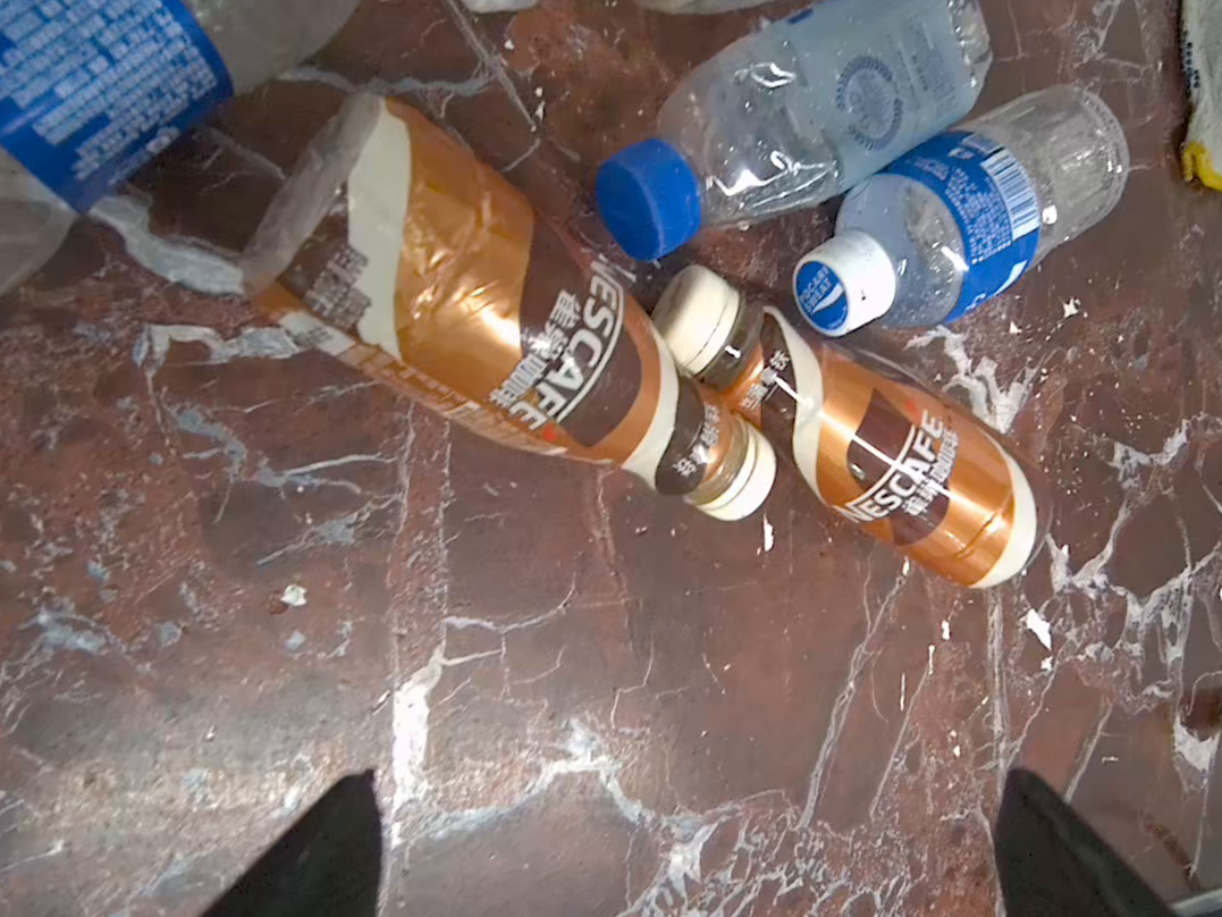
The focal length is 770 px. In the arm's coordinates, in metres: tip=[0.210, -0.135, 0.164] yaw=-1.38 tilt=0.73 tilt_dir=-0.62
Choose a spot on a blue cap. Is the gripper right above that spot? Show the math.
Blue cap: pixel (649, 181)
Spot straight below the gripper: (388, 579)
Error right in the image ≈ 0.062 m
Error up in the image ≈ 0.108 m
Image right, in the arm's axes = (cos(yaw), sin(yaw)) = (cos(-1.38), sin(-1.38)) = (0.190, -0.982)
Image up, in the arm's axes = (-sin(yaw), cos(yaw)) = (0.982, 0.190)
Move = error right · image right + error up · image up = 0.062 · (0.190, -0.982) + 0.108 · (0.982, 0.190) = (0.118, -0.040) m
Goal = tip + move = (0.210, -0.135) + (0.118, -0.040) = (0.328, -0.175) m
Distance to move = √(0.118² + (-0.040)²) = 0.125 m
Lined up (within 0.02 m)? 0.125 ≥ 0.02, so no
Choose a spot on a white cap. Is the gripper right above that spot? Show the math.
White cap: pixel (845, 276)
Spot straight below the gripper: (388, 579)
Error right in the image ≈ 0.137 m
Error up in the image ≈ 0.088 m
Image right, in the arm's axes = (cos(yaw), sin(yaw)) = (cos(-1.38), sin(-1.38)) = (0.190, -0.982)
Image up, in the arm's axes = (-sin(yaw), cos(yaw)) = (0.982, 0.190)
Move = error right · image right + error up · image up = 0.137 · (0.190, -0.982) + 0.088 · (0.982, 0.190) = (0.112, -0.118) m
Goal = tip + move = (0.210, -0.135) + (0.112, -0.118) = (0.322, -0.253) m
Distance to move = √(0.112² + (-0.118)²) = 0.163 m
Lined up (within 0.02 m)? 0.163 ≥ 0.02, so no
